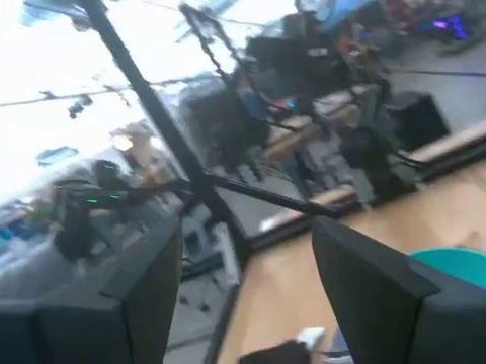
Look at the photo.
How far does the TCP still need to travel forward to reach the level of the bowl at (463, 267)? -> 18.0cm.
Is the bowl at (463, 267) on the left or right of the gripper as seen in the photo? -> Right, no doubt.
